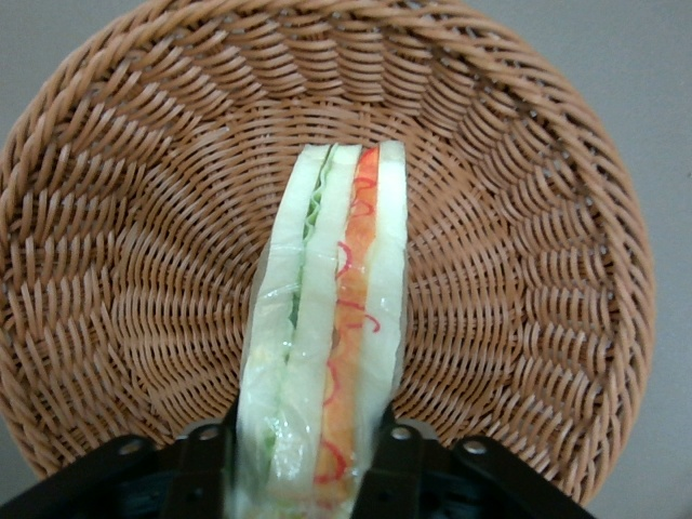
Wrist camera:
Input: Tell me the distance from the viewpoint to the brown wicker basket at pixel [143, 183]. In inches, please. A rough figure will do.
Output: 8
